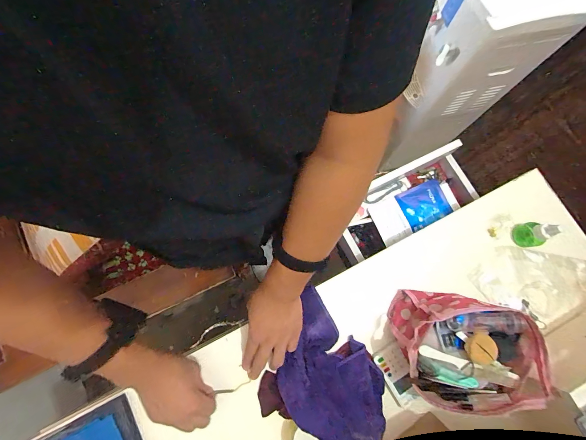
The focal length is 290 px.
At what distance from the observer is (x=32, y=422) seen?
2.368 feet

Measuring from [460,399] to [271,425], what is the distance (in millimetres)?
287

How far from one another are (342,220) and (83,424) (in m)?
0.493

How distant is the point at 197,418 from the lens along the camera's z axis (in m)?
0.419

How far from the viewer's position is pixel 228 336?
0.486 meters

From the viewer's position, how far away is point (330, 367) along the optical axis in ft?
1.500

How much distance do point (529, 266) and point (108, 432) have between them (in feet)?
2.435

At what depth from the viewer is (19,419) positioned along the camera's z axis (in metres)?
0.704

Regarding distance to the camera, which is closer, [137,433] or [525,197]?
[137,433]

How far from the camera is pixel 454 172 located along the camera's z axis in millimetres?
662

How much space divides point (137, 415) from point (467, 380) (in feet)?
1.629

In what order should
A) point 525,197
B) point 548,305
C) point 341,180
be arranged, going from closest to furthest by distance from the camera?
point 341,180 → point 548,305 → point 525,197

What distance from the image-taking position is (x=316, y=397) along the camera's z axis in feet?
1.448

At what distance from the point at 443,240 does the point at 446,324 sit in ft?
0.688

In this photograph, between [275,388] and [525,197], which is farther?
[525,197]

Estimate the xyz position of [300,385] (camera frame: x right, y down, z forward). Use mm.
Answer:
(12, 258, 451)

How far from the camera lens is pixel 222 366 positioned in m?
0.478

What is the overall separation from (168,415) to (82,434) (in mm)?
147

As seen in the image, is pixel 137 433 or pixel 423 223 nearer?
pixel 137 433

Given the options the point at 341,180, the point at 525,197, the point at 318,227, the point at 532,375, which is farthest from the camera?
the point at 525,197

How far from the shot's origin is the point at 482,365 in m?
0.400

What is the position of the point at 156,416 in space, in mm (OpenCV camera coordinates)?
(-191, 274, 403)

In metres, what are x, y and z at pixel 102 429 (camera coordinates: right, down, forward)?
(-0.284, 0.312, 0.430)
